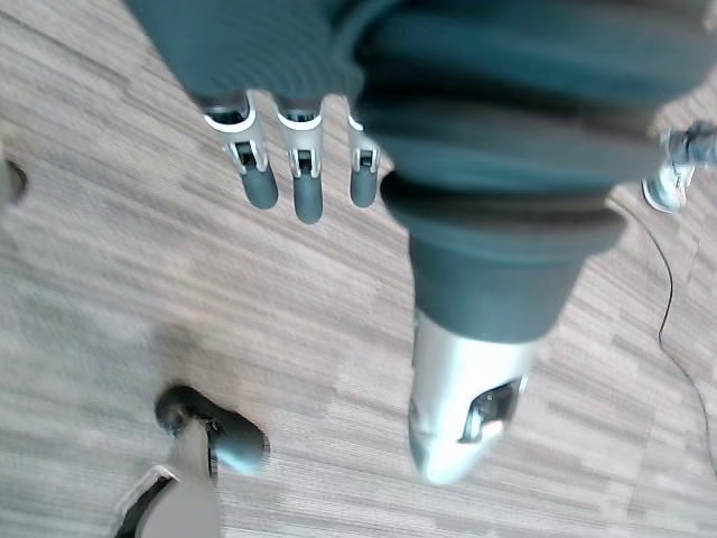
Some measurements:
In this photo, does the spot at [77, 511] lie less than 100 cm from the point the shot was taken from? Answer in JSON.
Answer:
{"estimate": true}
From where this photo was taken, how far away is the spot at [227, 122] in cm? Answer in JSON.
Answer:
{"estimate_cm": 11.8}
Tell me how far it is between the spot at [227, 122] and the spot at [77, 511]. I need it in cm. Answer in JSON.
Answer:
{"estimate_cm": 64.9}
What's the z-distance of the spot at [556, 261] from the camera in cm? Answer in JSON.
Answer:
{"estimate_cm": 7.1}
